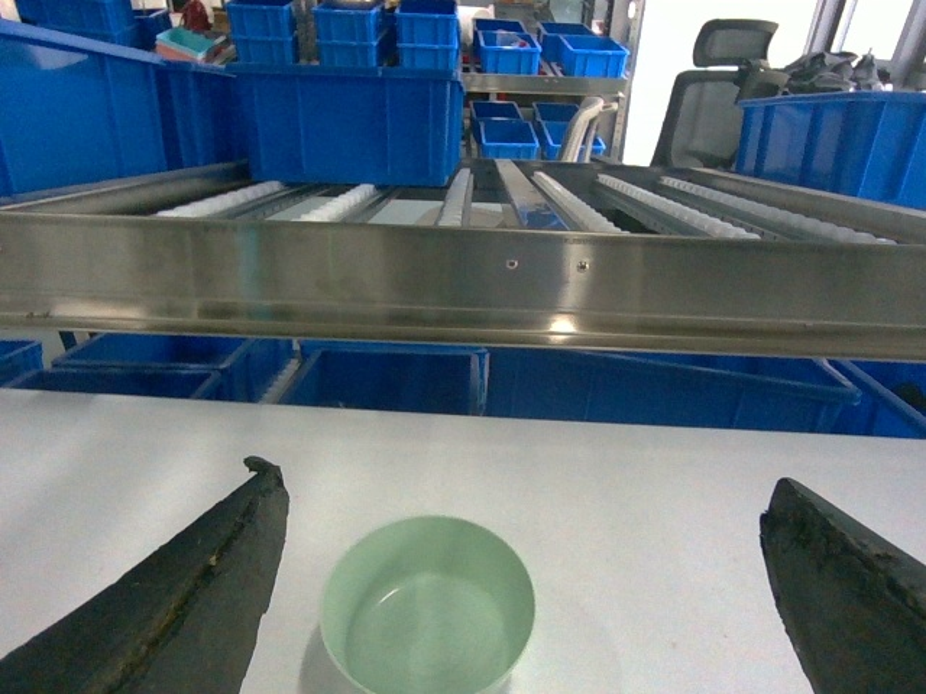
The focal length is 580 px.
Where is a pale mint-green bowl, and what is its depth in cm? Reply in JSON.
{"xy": [428, 600], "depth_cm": 37.9}
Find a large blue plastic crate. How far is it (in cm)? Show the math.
Position in the image: (536, 383)
Endpoints: (489, 380), (858, 398)
Size in the image = √((858 − 489)² + (398 − 380)²) = 369 px
Actual size ≈ 48.3 cm
Distance = focal length × actual size / size in the image = 580 × 48.3 / 369 = 75.9 cm
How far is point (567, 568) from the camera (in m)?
0.406
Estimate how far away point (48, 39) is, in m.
0.602
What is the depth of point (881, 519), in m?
0.466
